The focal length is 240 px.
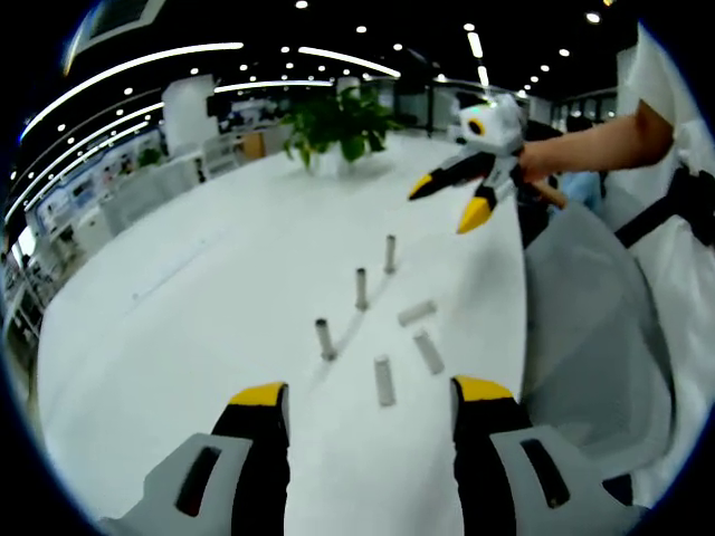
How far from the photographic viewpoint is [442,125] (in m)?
4.390

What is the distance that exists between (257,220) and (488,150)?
47.1 cm

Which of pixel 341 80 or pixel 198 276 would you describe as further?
pixel 341 80

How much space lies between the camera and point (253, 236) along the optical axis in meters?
0.434

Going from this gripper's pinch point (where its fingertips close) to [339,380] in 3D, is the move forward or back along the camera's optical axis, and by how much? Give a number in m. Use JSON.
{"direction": "forward", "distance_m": 0.102}

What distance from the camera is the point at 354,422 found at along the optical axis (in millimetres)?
183

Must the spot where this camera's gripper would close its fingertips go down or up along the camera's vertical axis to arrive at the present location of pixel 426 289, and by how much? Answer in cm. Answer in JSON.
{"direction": "up", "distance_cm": 3.7}

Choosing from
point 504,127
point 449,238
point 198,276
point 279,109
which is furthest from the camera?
point 279,109

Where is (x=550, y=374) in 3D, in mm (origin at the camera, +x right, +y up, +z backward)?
(231, -126, -209)

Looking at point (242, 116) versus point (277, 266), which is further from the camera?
point (242, 116)

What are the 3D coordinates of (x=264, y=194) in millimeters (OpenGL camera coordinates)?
(-295, 230, -622)

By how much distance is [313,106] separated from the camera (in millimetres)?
561

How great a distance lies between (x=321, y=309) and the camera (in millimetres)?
290

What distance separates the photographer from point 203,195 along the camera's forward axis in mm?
687

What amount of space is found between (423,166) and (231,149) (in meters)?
2.729

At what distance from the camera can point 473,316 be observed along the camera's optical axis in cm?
27.7

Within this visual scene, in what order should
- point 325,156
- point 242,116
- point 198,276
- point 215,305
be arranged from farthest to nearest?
point 242,116
point 325,156
point 198,276
point 215,305

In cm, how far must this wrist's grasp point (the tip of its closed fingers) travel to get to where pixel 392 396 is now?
10.8

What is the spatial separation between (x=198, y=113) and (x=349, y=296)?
551.0 centimetres

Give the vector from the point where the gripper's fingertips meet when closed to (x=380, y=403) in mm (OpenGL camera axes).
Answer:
(11, -63, -82)

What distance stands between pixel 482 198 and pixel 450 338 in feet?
0.539

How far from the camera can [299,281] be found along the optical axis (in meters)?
0.330

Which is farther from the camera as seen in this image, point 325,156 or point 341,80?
point 341,80

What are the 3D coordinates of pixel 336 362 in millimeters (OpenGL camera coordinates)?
(-30, -92, -233)

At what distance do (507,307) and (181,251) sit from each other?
614 millimetres

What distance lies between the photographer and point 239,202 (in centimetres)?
58.4

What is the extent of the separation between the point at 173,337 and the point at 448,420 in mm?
348
